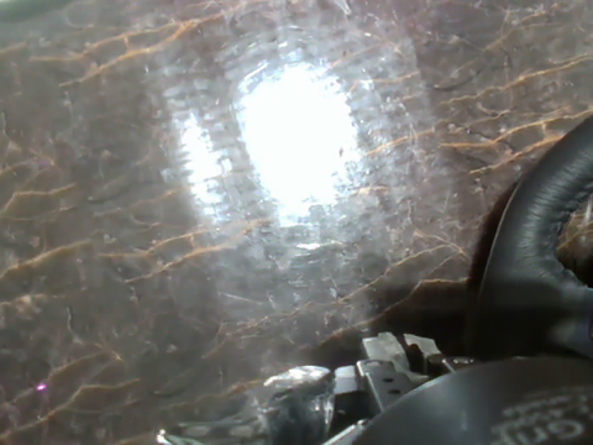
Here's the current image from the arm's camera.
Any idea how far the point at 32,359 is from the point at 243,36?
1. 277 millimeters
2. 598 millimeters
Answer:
1
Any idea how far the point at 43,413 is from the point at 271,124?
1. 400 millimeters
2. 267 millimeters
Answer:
2
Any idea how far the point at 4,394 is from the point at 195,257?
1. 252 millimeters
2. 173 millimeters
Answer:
2
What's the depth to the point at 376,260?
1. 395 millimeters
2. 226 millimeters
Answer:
1
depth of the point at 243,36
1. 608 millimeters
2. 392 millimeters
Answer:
2
